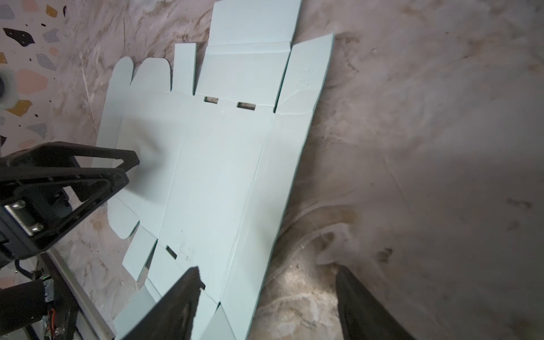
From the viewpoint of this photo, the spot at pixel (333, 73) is 0.126 meters away.
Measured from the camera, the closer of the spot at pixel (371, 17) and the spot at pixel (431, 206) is the spot at pixel (431, 206).
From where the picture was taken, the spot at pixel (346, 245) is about 0.114 meters away.
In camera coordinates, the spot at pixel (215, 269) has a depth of 0.158 meters.
